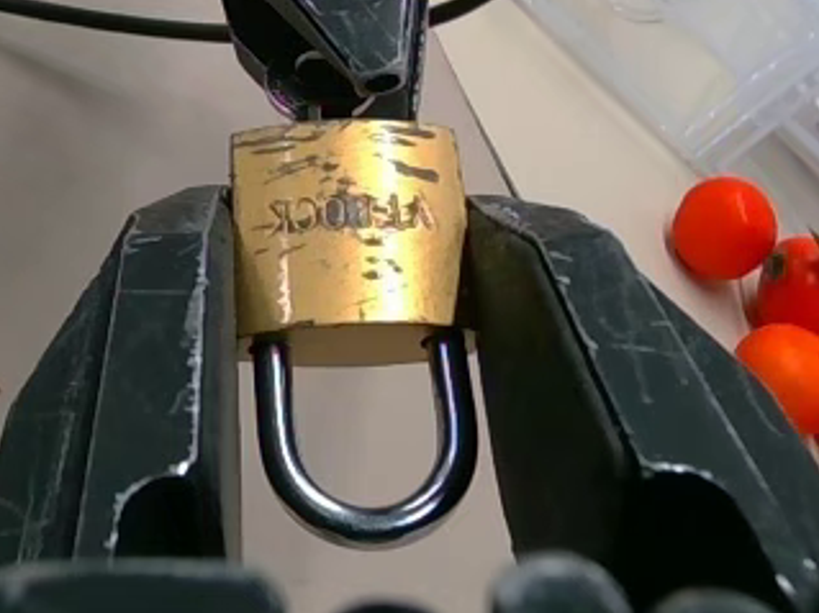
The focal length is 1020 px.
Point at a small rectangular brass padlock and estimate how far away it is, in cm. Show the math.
Position in the image: (350, 206)
Endpoints: (347, 121), (347, 362)
Apparent size = 362 − 121 = 241 px
Physical size ≈ 2.4 cm
Depth = focal length × physical size ÷ apparent size = 1020 × 2.4 ÷ 241 = 10.2 cm
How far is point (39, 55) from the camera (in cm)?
30.0
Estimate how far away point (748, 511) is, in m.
0.063
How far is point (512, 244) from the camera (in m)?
0.091
